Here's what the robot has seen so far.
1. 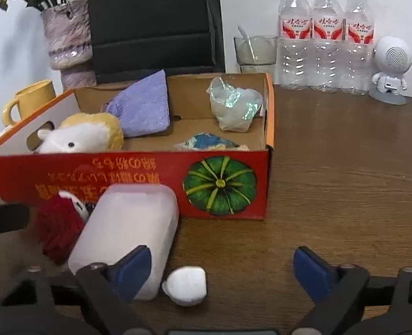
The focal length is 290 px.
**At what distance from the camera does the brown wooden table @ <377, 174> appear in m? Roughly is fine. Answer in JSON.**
{"result_m": 0.29}

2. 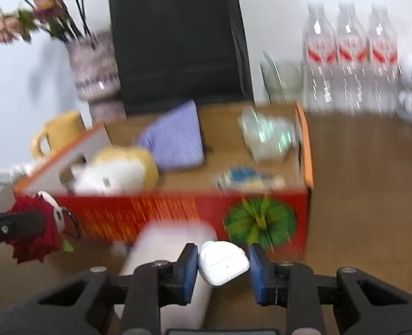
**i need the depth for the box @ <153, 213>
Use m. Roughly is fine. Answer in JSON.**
{"result_m": 0.25}

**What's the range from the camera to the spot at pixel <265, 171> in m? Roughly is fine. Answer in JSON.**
{"result_m": 0.38}

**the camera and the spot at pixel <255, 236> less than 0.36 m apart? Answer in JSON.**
{"result": true}

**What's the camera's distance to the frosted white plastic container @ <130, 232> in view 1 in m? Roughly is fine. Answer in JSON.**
{"result_m": 0.19}

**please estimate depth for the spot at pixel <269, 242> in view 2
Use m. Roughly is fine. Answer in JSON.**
{"result_m": 0.23}

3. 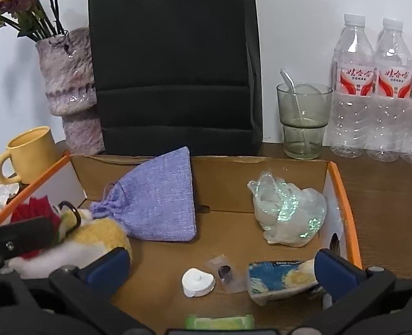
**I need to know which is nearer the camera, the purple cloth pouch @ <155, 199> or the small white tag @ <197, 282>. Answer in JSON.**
{"result": "small white tag"}

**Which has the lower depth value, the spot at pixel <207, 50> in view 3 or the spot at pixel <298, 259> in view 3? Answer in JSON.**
{"result": "spot at pixel <298, 259> in view 3"}

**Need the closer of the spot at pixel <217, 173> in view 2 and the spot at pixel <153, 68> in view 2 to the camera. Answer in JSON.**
{"result": "spot at pixel <217, 173> in view 2"}

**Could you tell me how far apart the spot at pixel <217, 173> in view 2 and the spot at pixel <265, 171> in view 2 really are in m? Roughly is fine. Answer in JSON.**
{"result_m": 0.07}

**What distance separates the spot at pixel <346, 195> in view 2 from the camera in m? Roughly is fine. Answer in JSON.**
{"result_m": 0.30}

